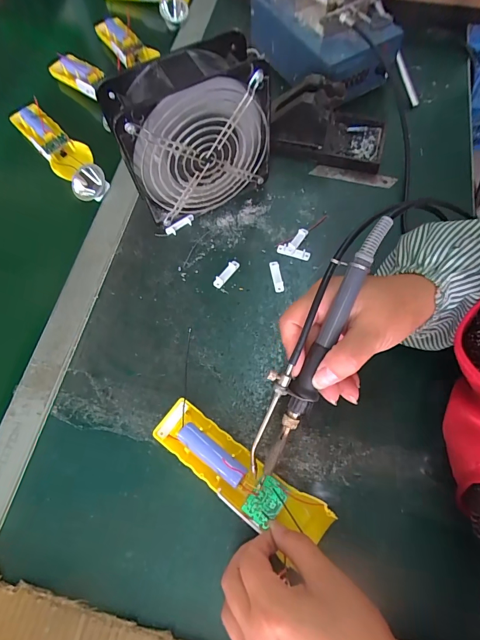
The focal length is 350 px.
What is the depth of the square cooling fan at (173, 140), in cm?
36.9
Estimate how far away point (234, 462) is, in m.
0.280
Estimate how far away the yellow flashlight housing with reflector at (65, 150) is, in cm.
46.7
